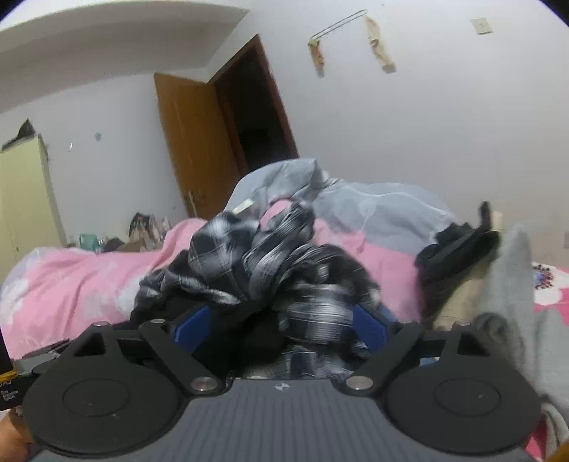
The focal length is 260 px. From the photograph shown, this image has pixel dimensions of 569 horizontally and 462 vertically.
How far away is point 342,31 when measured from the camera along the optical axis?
1086 mm

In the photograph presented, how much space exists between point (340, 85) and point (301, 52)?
1.217 ft

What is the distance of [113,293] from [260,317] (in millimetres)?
269

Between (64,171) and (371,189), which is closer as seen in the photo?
(371,189)

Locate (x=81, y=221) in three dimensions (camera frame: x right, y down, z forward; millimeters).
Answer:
(-1531, -134, 1599)

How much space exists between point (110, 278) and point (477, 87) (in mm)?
1411

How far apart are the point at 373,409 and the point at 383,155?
1.400 meters

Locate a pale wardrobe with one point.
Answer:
(25,198)

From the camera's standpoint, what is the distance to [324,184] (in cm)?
59.8

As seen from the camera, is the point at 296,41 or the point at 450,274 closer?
the point at 450,274

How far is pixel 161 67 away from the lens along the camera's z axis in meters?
1.831

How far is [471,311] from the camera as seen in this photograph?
22.7cm

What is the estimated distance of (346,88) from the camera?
124.2cm

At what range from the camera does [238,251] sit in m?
0.274

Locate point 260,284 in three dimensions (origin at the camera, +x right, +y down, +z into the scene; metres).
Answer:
(-0.020, 0.043, 0.249)

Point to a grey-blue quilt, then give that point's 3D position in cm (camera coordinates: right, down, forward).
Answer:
(373, 206), at (17.5, -6.3, 47.7)

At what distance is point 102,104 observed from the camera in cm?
160.5

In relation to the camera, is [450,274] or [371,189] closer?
[450,274]

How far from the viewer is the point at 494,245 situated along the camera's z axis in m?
0.252
